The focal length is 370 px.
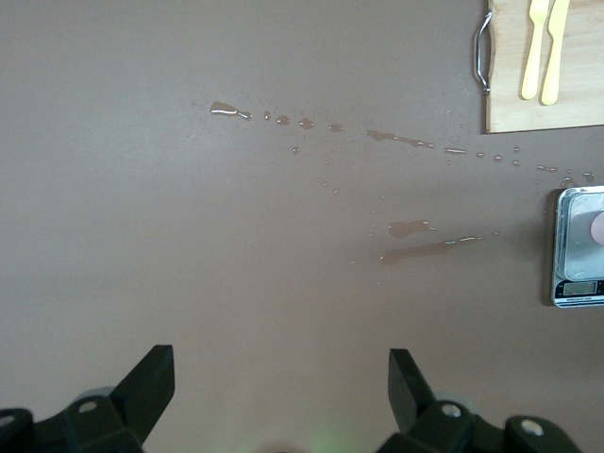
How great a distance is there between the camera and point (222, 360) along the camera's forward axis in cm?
65.7

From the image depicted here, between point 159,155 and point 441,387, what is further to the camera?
point 441,387

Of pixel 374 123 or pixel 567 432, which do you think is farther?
pixel 567 432

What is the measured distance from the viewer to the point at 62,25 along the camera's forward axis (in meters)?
0.545

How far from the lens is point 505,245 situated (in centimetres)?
61.5

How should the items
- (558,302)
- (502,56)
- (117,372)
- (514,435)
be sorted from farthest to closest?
(117,372), (558,302), (502,56), (514,435)

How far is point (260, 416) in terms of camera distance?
2.232 feet

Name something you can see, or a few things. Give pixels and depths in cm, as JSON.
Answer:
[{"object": "scale", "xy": [577, 246], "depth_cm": 57.5}]

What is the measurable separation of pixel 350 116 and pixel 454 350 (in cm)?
44.8

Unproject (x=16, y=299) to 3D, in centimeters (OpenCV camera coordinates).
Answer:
(-50.4, 12.1, 63.3)

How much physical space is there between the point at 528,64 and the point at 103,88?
25.45 inches

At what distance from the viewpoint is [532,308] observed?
63.7cm

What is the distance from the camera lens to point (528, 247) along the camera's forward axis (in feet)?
2.017

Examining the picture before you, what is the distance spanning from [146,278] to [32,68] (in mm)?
369

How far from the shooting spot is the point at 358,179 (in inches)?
23.33

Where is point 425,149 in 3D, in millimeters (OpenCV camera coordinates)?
(192, -129, 582)

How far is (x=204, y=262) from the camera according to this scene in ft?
2.037

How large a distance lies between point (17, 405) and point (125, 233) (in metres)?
0.400
